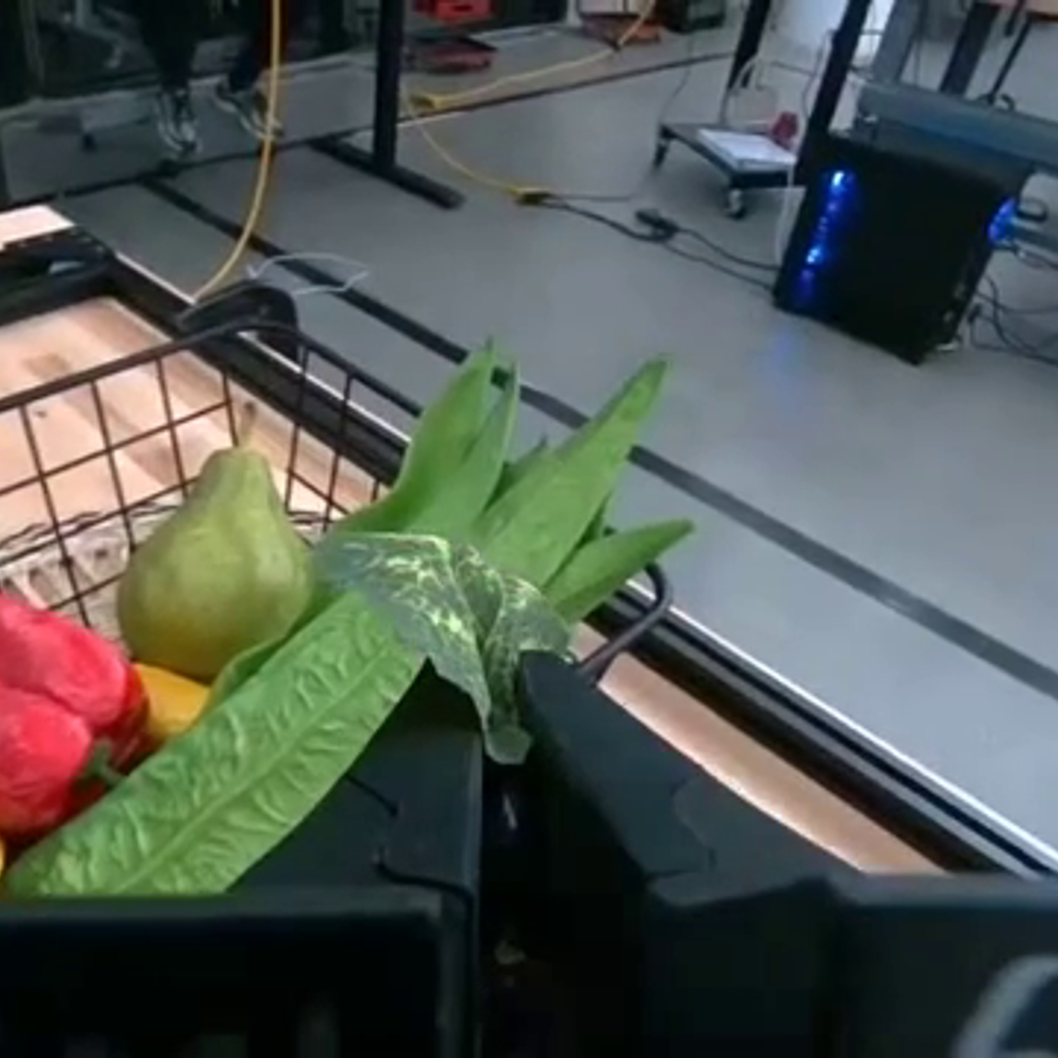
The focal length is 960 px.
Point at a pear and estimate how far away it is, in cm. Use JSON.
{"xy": [216, 586], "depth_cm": 35.4}
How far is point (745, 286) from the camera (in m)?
2.77
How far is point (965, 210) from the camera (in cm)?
228.9
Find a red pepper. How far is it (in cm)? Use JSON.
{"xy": [7, 689], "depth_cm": 29.2}
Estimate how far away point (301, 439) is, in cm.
56.6
